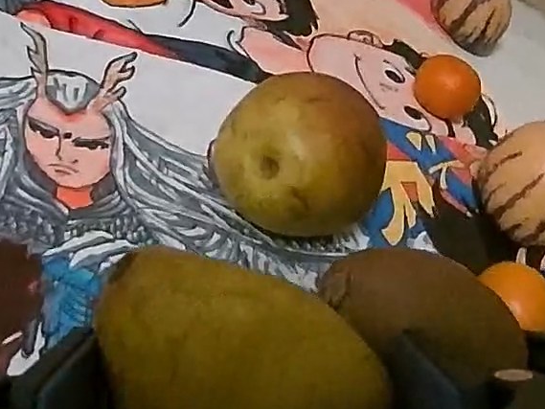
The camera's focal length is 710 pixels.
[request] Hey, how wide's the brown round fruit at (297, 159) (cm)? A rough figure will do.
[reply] 5cm.
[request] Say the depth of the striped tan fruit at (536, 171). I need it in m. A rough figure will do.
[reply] 0.28m.
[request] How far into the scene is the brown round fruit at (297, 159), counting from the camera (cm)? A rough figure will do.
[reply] 20cm.
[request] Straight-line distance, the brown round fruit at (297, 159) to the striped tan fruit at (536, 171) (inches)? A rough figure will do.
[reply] 5in.
